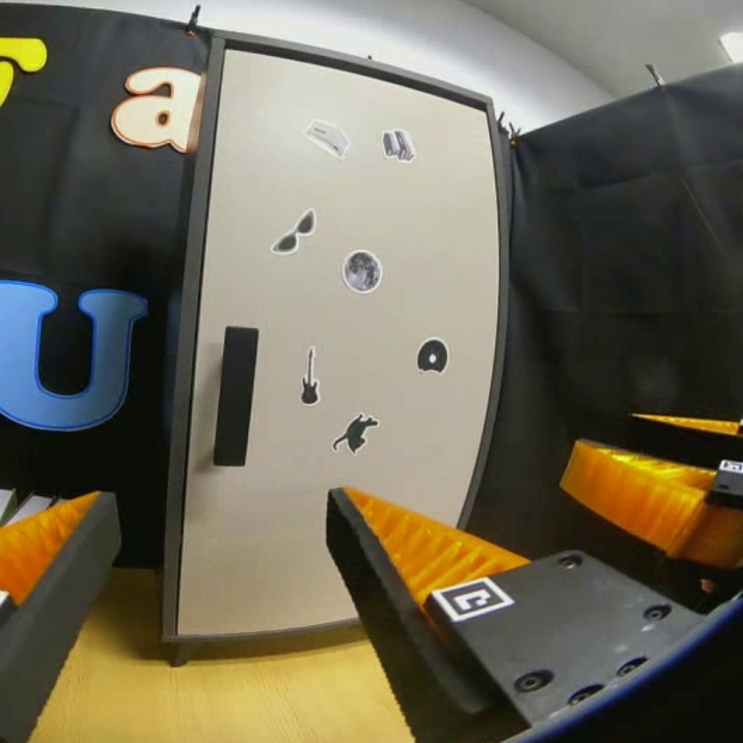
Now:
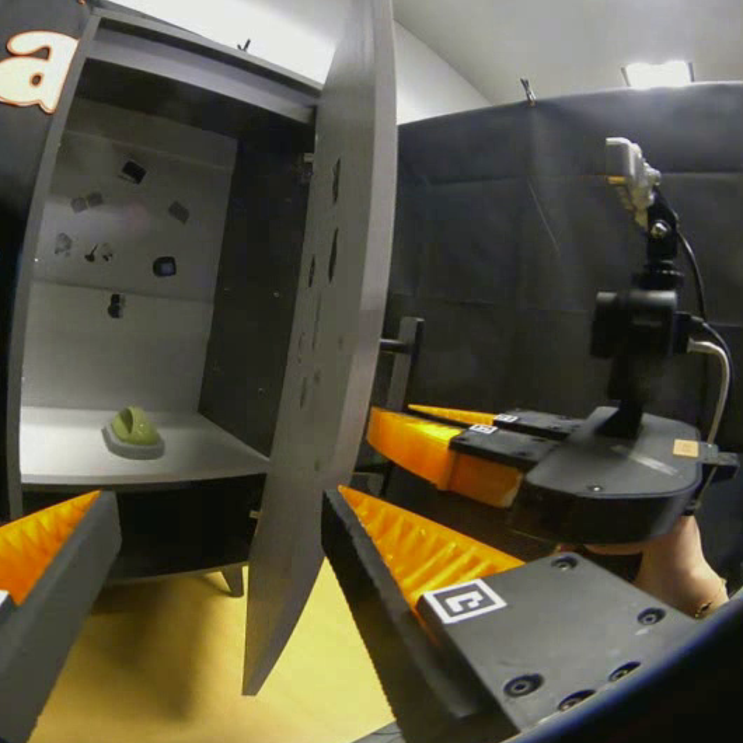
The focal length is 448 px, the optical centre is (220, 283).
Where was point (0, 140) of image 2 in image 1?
[136, 184]
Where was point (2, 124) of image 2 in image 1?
[135, 167]
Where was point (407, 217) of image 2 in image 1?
[564, 227]
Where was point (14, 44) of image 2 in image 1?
[132, 83]
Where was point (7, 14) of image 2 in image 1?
[117, 53]
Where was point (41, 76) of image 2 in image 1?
[167, 114]
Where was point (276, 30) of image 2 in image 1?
[393, 42]
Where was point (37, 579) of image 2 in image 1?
on the gripper
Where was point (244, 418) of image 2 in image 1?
hidden
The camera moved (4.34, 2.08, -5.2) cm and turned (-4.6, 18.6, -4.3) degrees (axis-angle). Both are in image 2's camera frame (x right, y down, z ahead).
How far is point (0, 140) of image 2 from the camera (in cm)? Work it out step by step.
Match in image 1: (136, 184)
Lens distortion: too large to triangulate
Depth ≈ 78.0 cm
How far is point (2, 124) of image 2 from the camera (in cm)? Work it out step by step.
Match in image 1: (135, 167)
Lens distortion: too large to triangulate
Depth ≈ 78.0 cm
